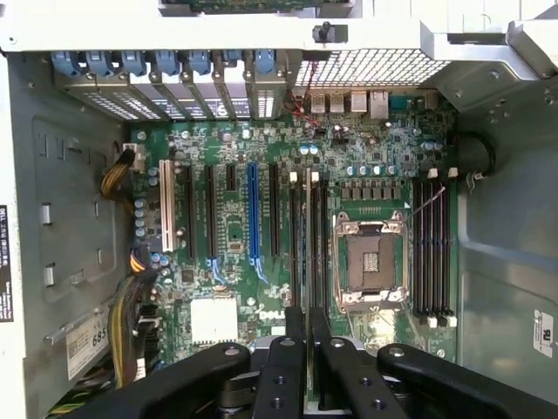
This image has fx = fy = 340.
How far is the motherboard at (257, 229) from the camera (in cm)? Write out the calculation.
Physical span: about 31.8 cm
Opposite edges: (135, 231), (456, 227)
Span in pixels = sqrt((456 - 135)^2 + (231 - 227)^2) = 321 px
Distance from the camera = focal length * physical span / span in pixels = 340 * 31.8 / 321 = 33.7 cm
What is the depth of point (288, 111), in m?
0.332
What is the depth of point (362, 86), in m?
0.300
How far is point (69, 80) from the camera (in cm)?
21.8
